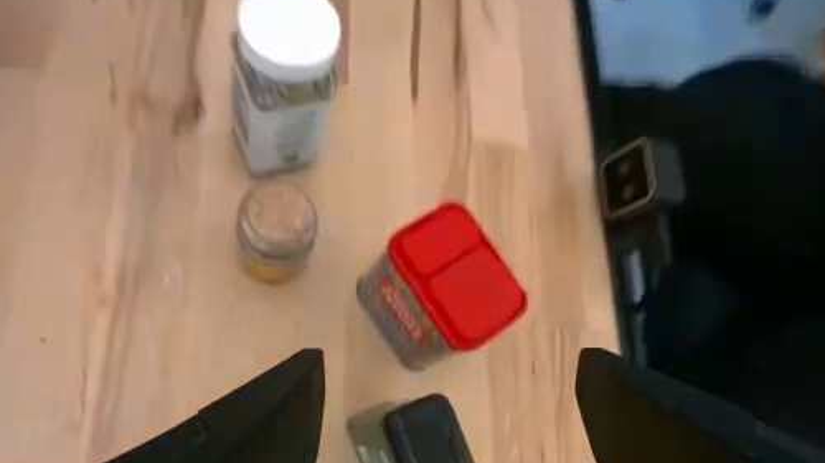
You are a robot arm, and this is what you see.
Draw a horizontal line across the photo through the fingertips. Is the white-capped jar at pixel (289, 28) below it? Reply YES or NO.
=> NO.
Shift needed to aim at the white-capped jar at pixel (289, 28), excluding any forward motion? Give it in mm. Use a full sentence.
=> The sideways and vertical offset from the gripper's axis to the white-capped jar at pixel (289, 28) is 54 millimeters left and 80 millimeters up.
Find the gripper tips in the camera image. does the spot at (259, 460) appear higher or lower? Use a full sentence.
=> In the camera image, the spot at (259, 460) appears lower than the gripper tips.
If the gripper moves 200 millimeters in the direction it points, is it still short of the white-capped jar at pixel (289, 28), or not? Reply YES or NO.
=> NO
